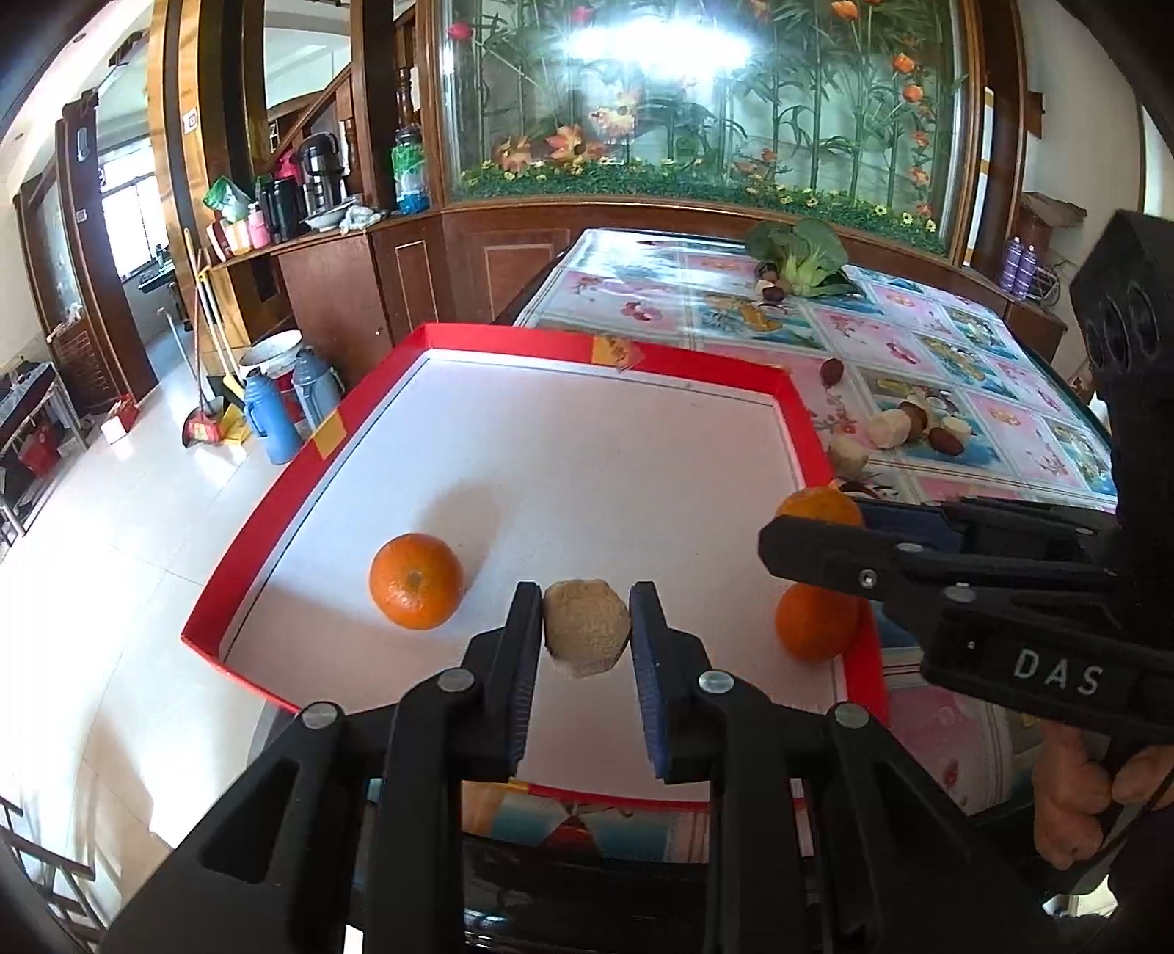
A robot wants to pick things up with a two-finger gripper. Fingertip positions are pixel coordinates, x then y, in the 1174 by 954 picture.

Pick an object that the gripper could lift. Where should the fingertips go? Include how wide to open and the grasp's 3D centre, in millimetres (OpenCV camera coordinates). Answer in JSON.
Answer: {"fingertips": [[357, 627], [491, 571]], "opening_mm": 58, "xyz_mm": [-60, 44, 161]}

